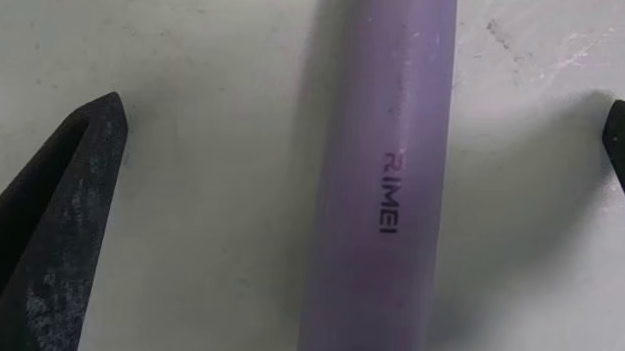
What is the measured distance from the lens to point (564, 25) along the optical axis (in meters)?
0.12

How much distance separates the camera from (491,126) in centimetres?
12.5

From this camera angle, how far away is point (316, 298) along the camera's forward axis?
11.8 cm

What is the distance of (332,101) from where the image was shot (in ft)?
0.41

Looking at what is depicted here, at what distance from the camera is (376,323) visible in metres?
0.11

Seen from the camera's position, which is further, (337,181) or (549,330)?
(549,330)

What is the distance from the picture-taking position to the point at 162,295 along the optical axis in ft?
0.44

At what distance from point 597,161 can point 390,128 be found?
47 mm

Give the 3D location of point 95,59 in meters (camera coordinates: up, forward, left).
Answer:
(0.022, 0.123, 0.042)

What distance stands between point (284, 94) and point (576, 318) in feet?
0.25

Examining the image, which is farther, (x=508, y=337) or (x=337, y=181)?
(x=508, y=337)

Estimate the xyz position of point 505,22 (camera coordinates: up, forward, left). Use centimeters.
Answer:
(2.9, 12.0, -3.6)

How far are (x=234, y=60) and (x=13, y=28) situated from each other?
4.3 centimetres

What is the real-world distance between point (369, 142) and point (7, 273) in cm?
5.8

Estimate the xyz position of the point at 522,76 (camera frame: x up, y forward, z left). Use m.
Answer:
(0.019, 0.123, -0.040)

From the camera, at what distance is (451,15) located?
10.9cm

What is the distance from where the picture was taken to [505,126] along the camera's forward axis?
12.5cm

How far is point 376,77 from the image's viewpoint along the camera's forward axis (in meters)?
0.11

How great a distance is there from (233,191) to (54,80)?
4.1 centimetres
